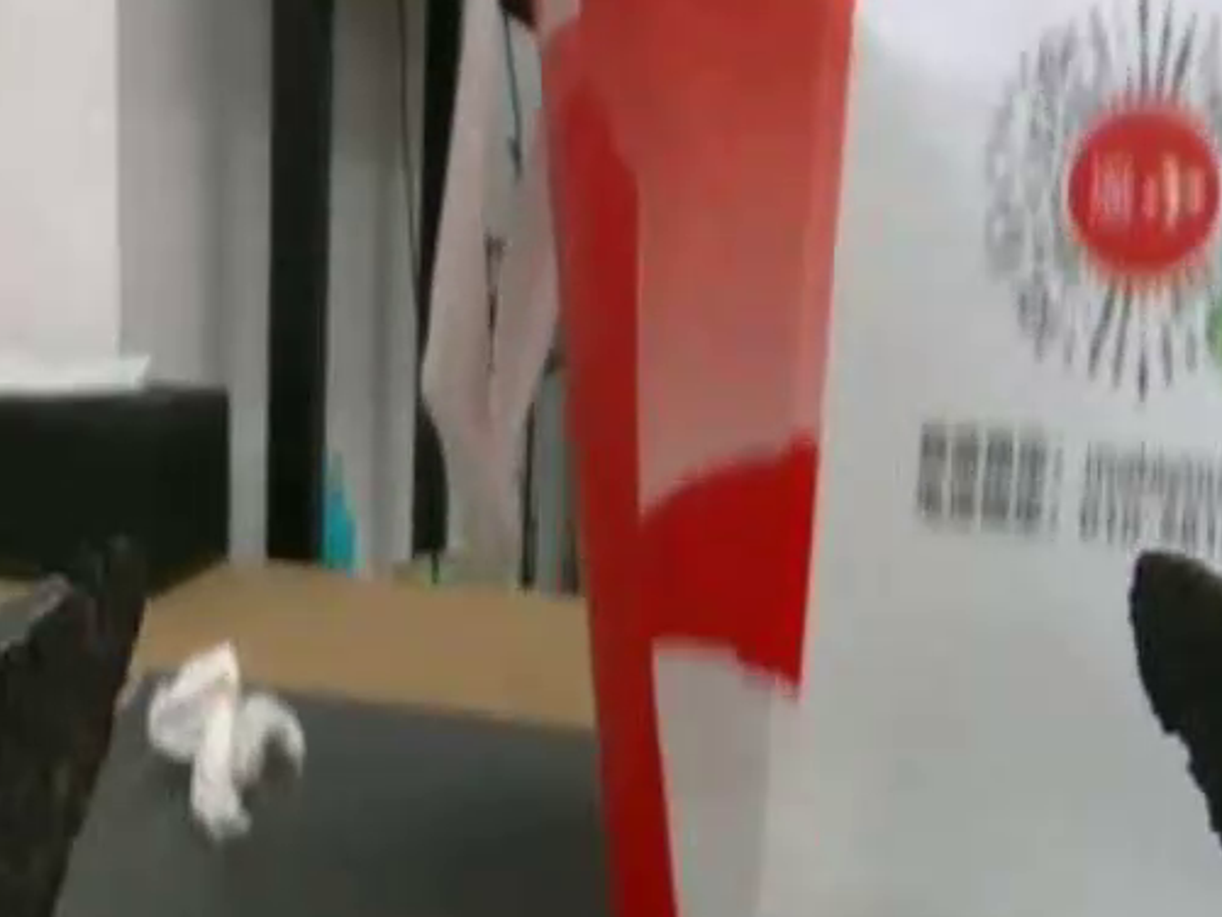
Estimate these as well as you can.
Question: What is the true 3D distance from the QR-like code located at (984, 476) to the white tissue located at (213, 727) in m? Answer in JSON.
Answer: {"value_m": 0.376}

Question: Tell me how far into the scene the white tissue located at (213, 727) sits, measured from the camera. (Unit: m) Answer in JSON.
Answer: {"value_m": 0.498}

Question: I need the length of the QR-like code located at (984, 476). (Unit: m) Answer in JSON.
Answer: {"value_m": 0.021}

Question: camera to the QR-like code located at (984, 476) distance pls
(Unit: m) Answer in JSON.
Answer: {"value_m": 0.192}

